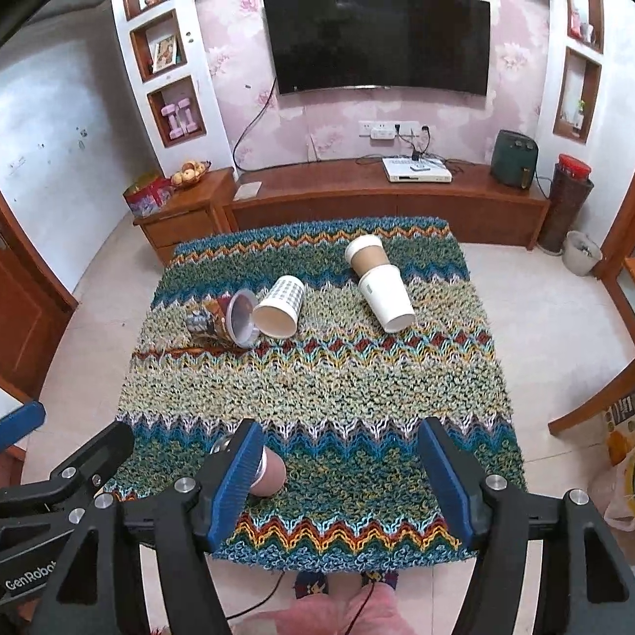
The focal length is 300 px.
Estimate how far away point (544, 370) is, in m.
1.082
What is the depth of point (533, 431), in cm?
95.7
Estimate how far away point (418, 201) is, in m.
1.290
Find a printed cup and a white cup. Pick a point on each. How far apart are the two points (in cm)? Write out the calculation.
Printed cup: at (276, 316), depth ≈ 43.3 cm
White cup: at (381, 285), depth ≈ 43.6 cm
Offset across the image ≈ 16.1 cm
Depth offset = 43.6 - 43.3 = 0.3 cm
Straight-line distance = √(offset across the image² + depth offset²) = √(16.1² + 0.3²) = 16.1 cm
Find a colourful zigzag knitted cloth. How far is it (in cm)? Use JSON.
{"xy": [338, 395], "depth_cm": 41.2}
